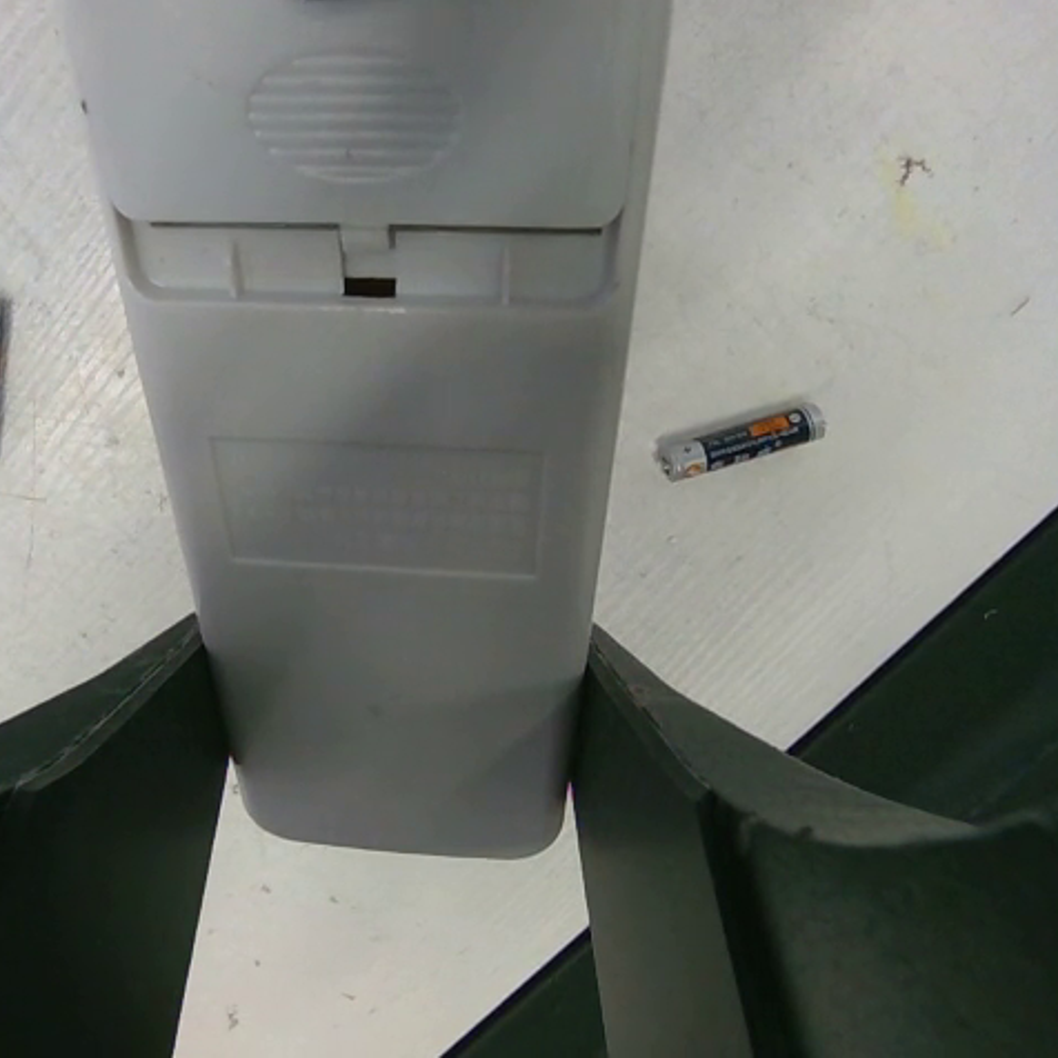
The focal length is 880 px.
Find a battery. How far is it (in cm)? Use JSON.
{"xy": [683, 458], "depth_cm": 23.0}
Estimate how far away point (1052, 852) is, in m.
0.035
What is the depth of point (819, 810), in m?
0.072
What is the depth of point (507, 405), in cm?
9.3
